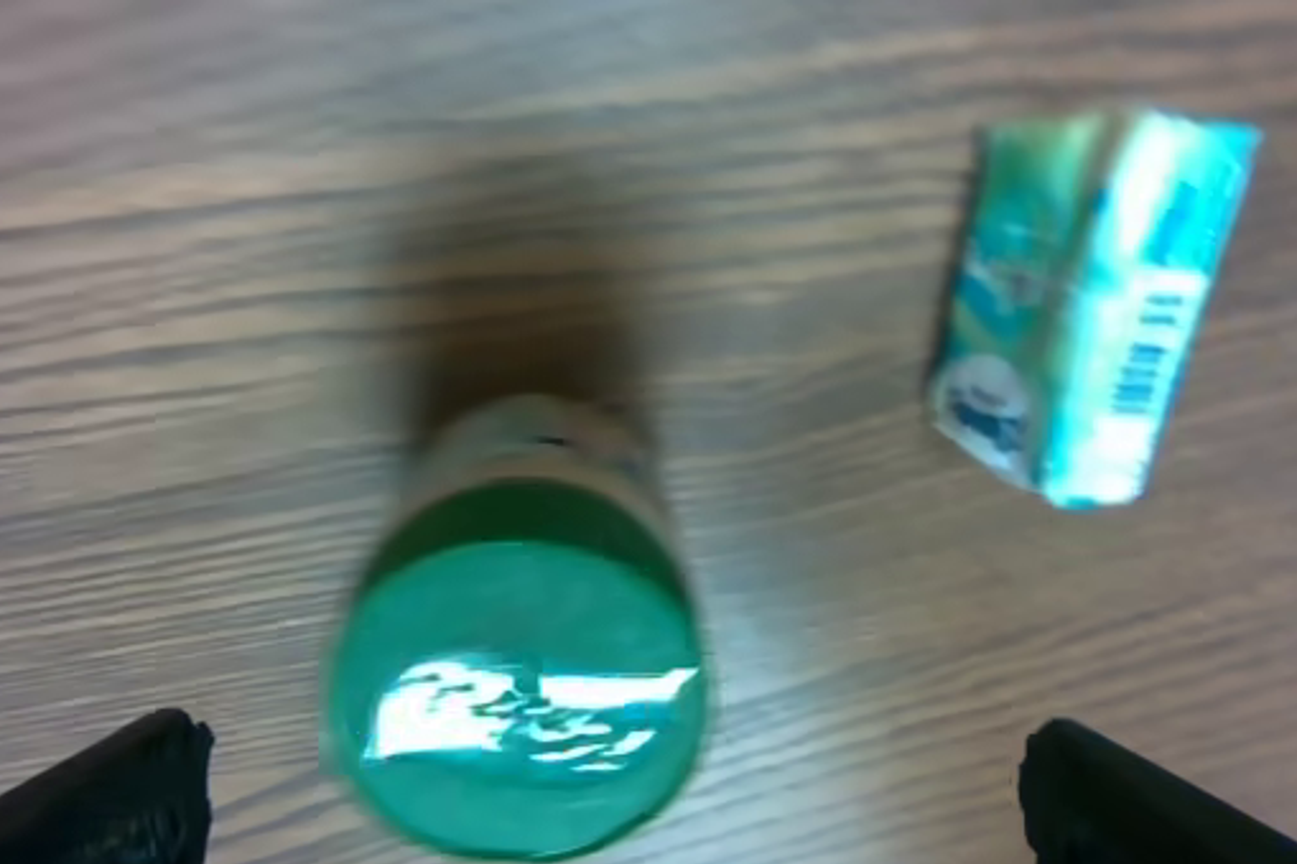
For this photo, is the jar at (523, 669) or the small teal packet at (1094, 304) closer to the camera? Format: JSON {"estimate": "jar"}
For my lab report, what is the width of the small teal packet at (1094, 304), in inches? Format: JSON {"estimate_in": 2.1}
